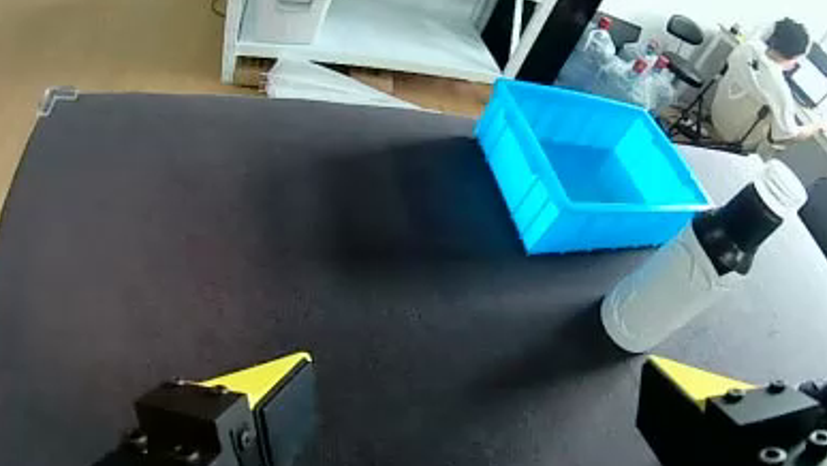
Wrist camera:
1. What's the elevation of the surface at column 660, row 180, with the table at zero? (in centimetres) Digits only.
4.1
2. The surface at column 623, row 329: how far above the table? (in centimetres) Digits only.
1.8
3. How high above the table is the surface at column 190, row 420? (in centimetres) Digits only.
19.5
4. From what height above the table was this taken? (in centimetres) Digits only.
27.9
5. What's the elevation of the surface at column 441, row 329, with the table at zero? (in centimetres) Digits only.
0.0
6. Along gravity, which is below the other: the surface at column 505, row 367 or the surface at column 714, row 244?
surface at column 505, row 367
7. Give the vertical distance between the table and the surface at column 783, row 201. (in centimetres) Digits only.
18.8
